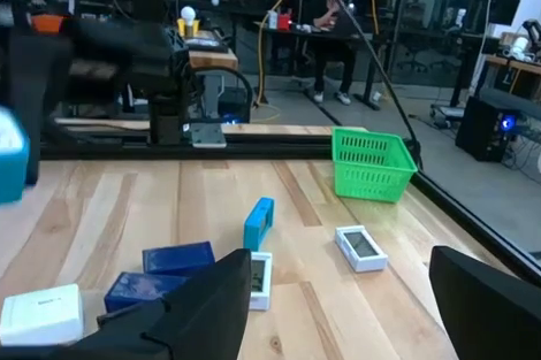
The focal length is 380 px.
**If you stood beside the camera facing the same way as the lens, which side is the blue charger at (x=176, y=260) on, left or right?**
Left

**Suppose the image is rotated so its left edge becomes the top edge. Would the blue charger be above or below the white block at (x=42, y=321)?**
Below

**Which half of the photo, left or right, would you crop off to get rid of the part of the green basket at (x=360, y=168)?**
Right

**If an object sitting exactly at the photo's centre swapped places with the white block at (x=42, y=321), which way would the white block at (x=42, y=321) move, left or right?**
Right

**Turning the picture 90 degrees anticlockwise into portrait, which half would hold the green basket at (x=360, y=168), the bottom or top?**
Top

